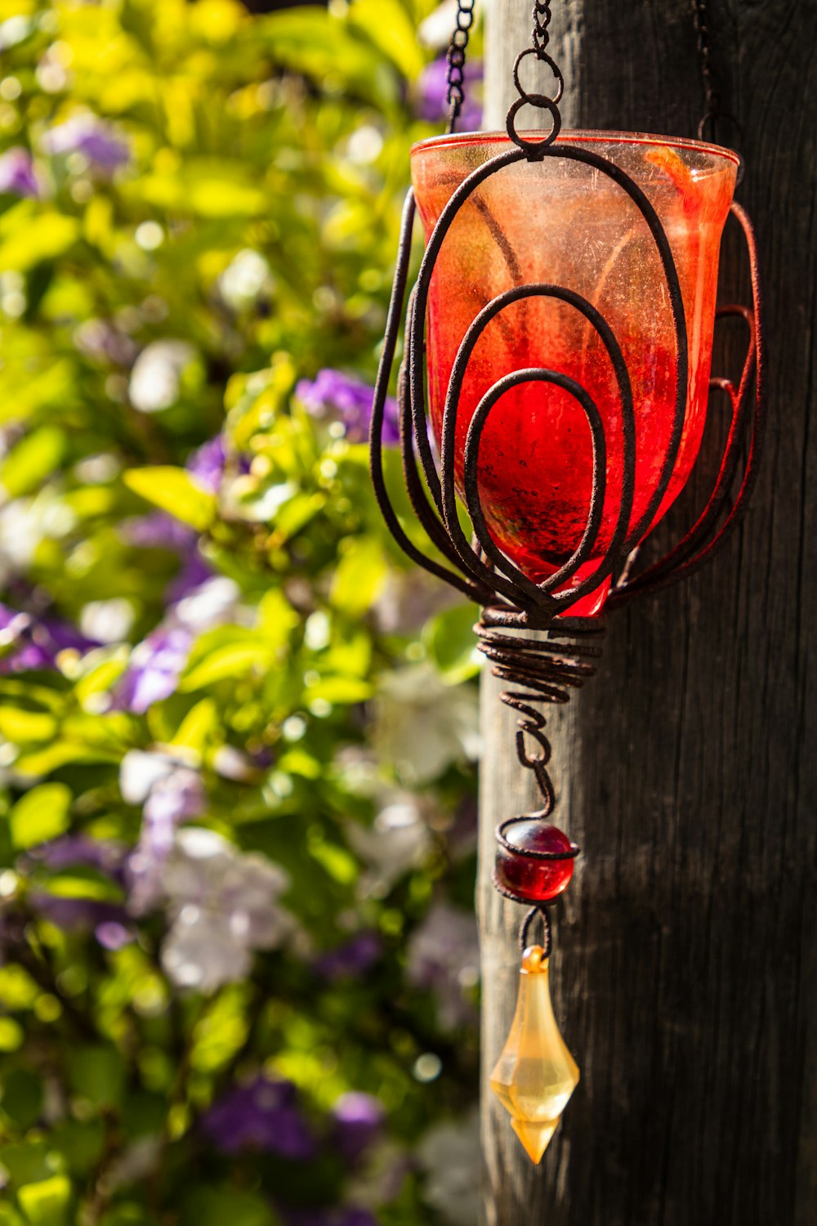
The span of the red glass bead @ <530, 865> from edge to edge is 0.02 metres.
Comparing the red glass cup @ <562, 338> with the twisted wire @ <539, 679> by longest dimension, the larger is the red glass cup.
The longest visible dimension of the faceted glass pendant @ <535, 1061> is 0.05 metres.
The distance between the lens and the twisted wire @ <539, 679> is 0.41 metres.
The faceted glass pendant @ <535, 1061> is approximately 0.02 metres in width.
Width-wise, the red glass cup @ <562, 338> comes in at 0.06 metres.
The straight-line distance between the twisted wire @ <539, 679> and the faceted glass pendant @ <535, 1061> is 0.09 metres.
